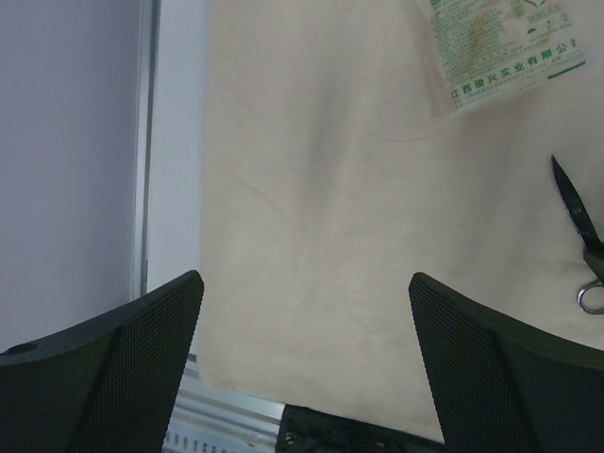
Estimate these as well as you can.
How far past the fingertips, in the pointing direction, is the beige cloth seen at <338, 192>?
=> Roughly 13.5 cm ahead of the tips.
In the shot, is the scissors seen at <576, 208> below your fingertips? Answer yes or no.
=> No.
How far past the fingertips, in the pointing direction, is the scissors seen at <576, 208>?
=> Roughly 10.4 cm ahead of the tips.
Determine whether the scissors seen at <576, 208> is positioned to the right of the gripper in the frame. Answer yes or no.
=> yes
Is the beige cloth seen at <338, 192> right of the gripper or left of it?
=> That's right.
